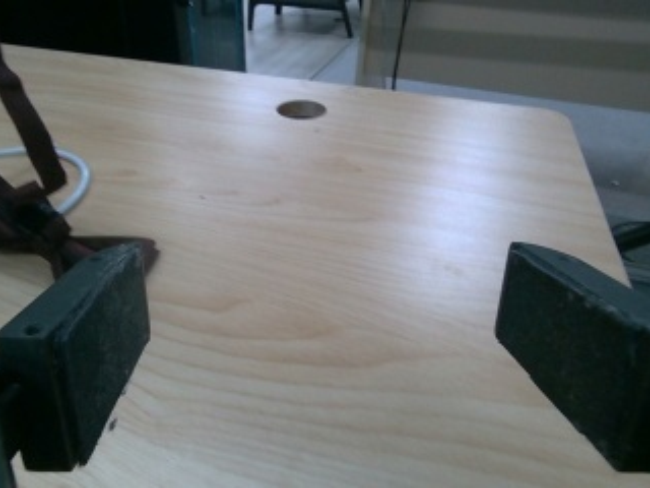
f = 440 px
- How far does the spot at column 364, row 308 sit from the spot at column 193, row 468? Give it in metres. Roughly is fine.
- 0.11 metres
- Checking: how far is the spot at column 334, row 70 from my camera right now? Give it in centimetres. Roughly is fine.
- 257 centimetres
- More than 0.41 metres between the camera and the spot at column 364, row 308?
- nope
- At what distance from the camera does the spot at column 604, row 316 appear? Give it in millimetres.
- 71 millimetres
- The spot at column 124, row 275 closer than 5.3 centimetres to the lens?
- nope
